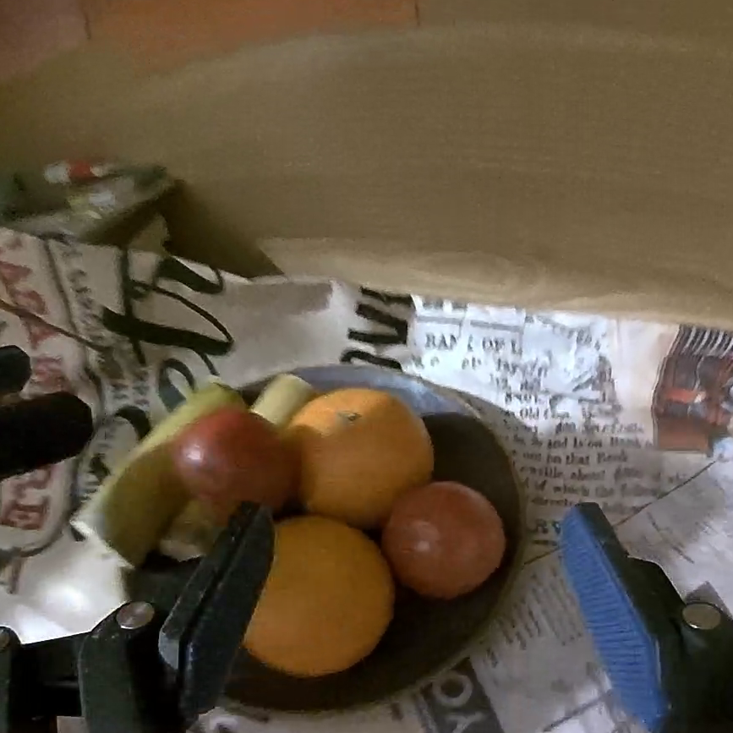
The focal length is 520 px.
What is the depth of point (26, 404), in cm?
10.9
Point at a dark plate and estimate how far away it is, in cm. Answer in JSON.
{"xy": [427, 637], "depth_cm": 18.6}
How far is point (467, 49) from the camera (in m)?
0.223
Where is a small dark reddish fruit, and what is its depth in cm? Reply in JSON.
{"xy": [440, 534], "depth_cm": 18.7}
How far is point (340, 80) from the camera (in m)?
0.251
